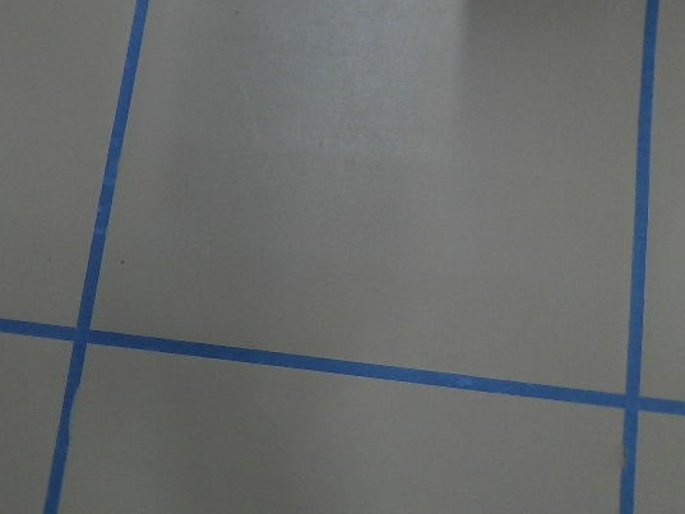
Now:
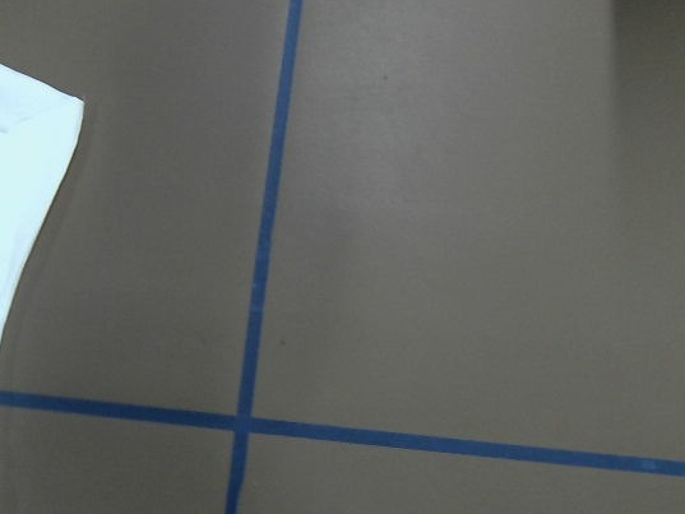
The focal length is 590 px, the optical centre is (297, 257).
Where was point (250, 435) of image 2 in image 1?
[88, 346]
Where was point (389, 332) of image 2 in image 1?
[224, 253]
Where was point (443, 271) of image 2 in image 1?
[279, 197]
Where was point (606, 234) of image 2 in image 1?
[442, 163]
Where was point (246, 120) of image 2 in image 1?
[100, 54]
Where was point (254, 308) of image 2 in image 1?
[98, 229]
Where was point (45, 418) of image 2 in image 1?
out of view
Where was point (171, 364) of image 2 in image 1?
[19, 280]
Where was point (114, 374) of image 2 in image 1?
out of view
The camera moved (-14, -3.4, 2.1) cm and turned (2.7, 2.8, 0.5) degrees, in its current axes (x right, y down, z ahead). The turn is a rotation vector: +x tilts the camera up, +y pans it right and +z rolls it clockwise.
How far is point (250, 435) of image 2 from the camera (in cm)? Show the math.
Match in image 1: (88, 346)
Lens distortion: small
Corrected for the turn = (88, 346) rotated by (-2.7, -2.8, -0.5) degrees = (54, 379)
Shift in x = 54 - 250 = -196 px
Pixels from centre = 54 - 297 = -243 px
Depth = (focal length · move right - pixels from centre · move ahead) / shift = (590 · (-14) - (-243) · 2.1) / (-196) = (-8260 - (-510.3)) / (-196) = -7749.7 / (-196) = 39.5 cm
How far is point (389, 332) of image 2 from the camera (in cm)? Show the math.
Match in image 1: (224, 253)
Lens distortion: small
Corrected for the turn = (224, 253) rotated by (-2.7, -2.8, -0.5) degrees = (195, 282)
Shift in x = 195 - 389 = -194 px
Pixels from centre = 195 - 297 = -102 px
Depth = (focal length · move right - pixels from centre · move ahead) / shift = (590 · (-14) - (-102) · 2.1) / (-194) = (-8260 - (-214.2)) / (-194) = -8045.8 / (-194) = 41.5 cm
